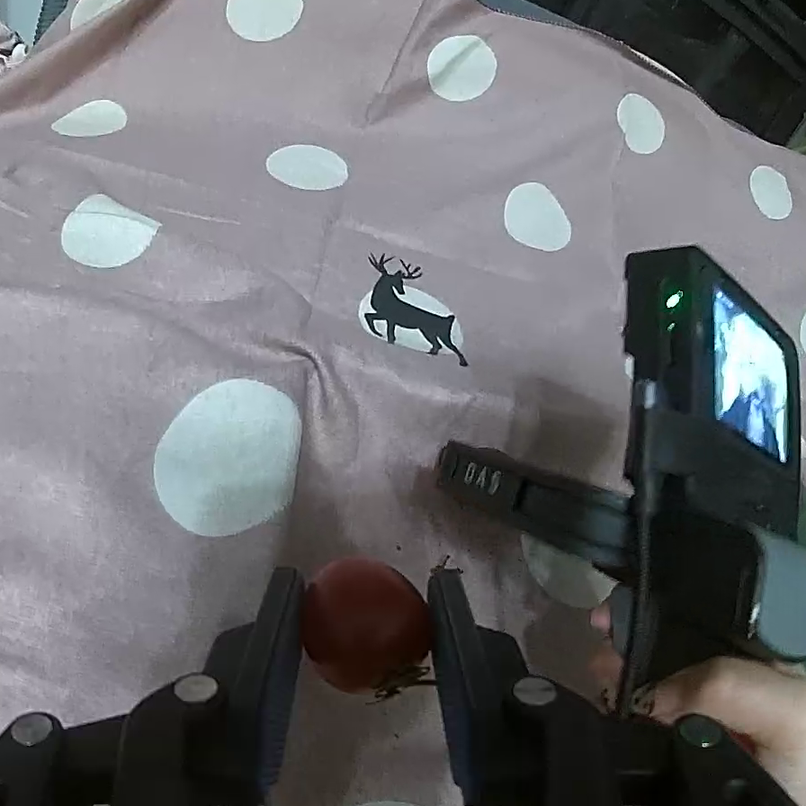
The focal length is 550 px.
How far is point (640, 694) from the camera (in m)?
0.13
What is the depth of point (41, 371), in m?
0.23
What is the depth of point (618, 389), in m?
0.35
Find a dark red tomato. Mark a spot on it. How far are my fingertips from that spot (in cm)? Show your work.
Where the fingertips would meet: at (371, 592), depth: about 13.1 cm
Dark red tomato: at (362, 620), depth: about 10.6 cm
Ahead = object depth - fingertip depth = 10.6 - 13.1 = -2.5 cm
Right of the fingertips: about -0.2 cm
Down from the fingertips: about -0.1 cm
Distance = sqrt(ahead^2 + right^2 + down^2) = sqrt((-2.5)^2 + (-0.2)^2 + (-0.1)^2) = 2.5 cm
